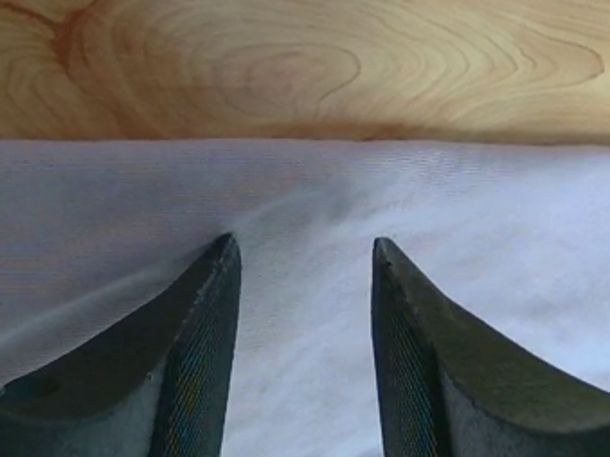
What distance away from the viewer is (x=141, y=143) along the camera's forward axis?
12.6 cm

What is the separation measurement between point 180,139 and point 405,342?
0.059 meters

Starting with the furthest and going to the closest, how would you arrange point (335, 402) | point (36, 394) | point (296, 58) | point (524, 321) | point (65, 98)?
point (524, 321), point (335, 402), point (296, 58), point (65, 98), point (36, 394)

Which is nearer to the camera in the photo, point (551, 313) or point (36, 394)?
point (36, 394)

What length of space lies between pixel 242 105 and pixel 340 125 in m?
0.026

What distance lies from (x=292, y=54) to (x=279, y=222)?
0.120ft

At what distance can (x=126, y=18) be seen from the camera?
11.3cm

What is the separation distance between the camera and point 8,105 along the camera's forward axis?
11.0 centimetres

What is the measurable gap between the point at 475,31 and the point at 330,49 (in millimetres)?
41

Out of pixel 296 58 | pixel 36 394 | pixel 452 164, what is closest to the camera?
pixel 36 394

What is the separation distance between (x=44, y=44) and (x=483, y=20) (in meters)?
0.098

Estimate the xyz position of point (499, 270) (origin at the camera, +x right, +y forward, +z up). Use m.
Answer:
(0.057, 0.210, -0.012)

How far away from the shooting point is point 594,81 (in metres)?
0.194

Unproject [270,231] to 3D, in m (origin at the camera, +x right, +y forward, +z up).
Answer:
(-0.007, 0.151, 0.000)

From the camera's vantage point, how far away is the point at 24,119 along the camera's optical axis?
113 mm

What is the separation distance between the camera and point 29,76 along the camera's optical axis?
109mm

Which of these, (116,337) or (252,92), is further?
(252,92)

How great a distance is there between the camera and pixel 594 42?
0.185m

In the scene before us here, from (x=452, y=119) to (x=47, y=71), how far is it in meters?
0.097

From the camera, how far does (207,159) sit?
134 mm

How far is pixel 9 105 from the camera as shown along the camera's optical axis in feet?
0.361

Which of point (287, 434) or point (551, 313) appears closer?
point (287, 434)

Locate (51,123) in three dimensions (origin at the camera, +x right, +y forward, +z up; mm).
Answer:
(-42, 116, 18)
